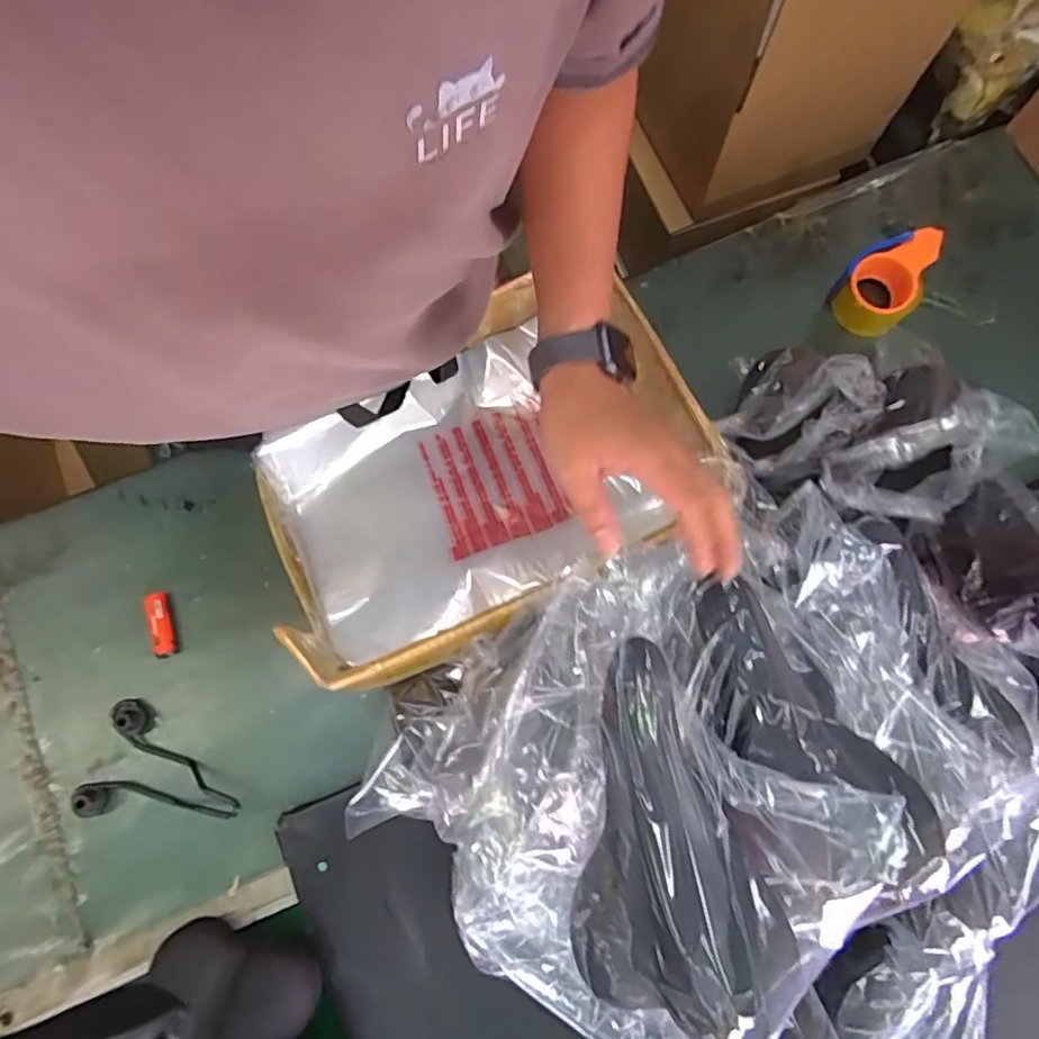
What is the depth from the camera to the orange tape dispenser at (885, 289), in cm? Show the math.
Edges: (839, 326), (944, 230)
Real size parallel to the image plane ~ 17.5 cm
Size in the image = sqrt((944 - 839)**2 + (326 - 230)**2) = 142 px
Focal length ~ 650 px
Depth = focal length * real size / size in the image = 650 * 17.5 / 142 = 80.1 cm
